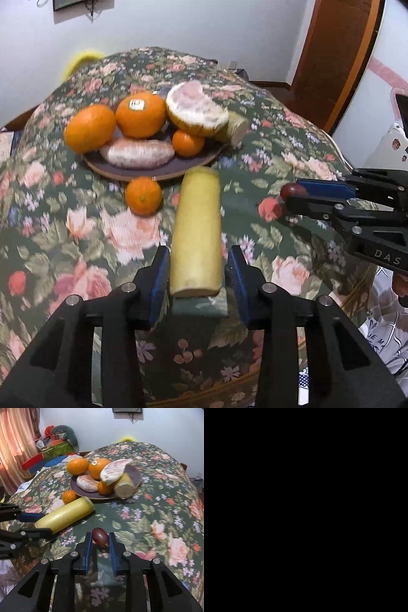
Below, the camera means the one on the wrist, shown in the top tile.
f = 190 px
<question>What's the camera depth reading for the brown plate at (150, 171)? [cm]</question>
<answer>around 20 cm</answer>
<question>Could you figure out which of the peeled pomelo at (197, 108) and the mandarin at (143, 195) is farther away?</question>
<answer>the peeled pomelo</answer>
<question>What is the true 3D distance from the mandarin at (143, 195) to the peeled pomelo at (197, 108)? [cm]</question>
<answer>around 10 cm</answer>
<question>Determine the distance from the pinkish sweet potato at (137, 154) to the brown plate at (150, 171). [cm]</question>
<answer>around 2 cm</answer>
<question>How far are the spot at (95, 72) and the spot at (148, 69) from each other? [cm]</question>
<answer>around 16 cm</answer>
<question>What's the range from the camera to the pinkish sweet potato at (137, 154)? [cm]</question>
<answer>around 19 cm</answer>
